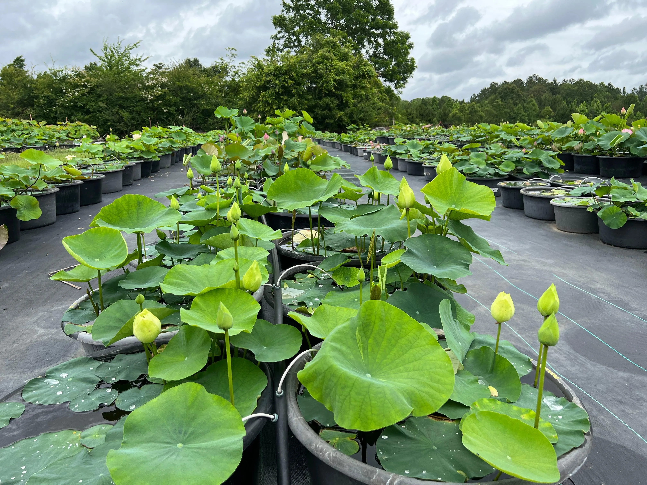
Question: will need to grip the lotus leaf at (379,370), how wide is it
Answer: 0.334m wide.

Question: What's the end-to-end length of the black plastic pot at (539,203)?
Answer: I'd put the black plastic pot at (539,203) at 0.494m.

Question: The green stalk at (541,386) — how wide is it in reality?
Answer: I'd estimate 0.008m.

Question: Range to the lotus leaf at (379,370)?
Answer: Looks like 1.113m.

Question: Is it the black plastic pot at (539,203) or the green stalk at (541,386) that's farther from the camera?
Answer: The farther one is the black plastic pot.

